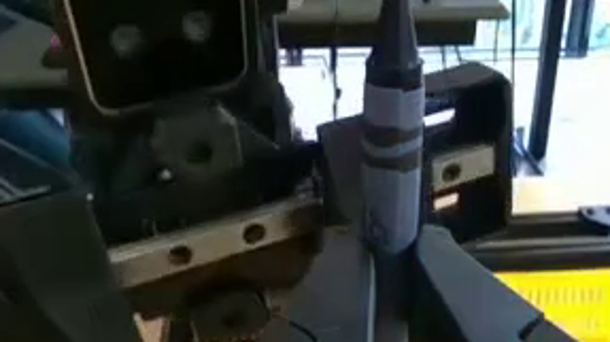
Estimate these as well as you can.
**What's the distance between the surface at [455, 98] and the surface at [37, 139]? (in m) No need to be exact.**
1.27 m

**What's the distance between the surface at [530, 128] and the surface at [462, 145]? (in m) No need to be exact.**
2.68 m

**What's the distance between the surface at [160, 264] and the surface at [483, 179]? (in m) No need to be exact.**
0.10 m

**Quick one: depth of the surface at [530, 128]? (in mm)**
2732 mm

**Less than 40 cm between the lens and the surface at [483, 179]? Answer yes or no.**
yes

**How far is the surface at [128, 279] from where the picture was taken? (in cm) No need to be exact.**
17 cm

